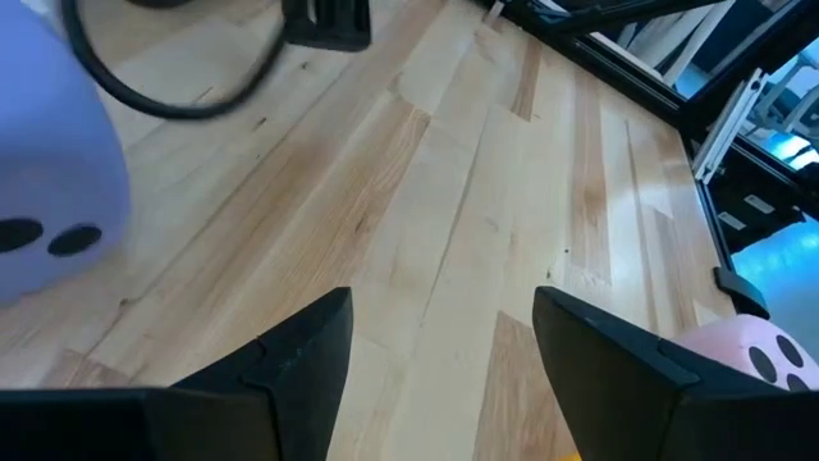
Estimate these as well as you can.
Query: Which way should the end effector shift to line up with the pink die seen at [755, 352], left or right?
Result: Pretty sure it's right.
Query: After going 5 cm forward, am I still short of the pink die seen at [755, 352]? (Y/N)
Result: Y
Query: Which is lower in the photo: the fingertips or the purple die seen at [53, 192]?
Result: In the photo, the fingertips appear lower than the purple die seen at [53, 192].
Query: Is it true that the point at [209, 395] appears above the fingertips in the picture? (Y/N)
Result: N.
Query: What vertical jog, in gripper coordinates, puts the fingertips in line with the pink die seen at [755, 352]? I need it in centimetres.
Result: You'd move 6.3 cm down.
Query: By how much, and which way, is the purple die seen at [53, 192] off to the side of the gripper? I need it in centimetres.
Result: It comes to 12.9 cm left.
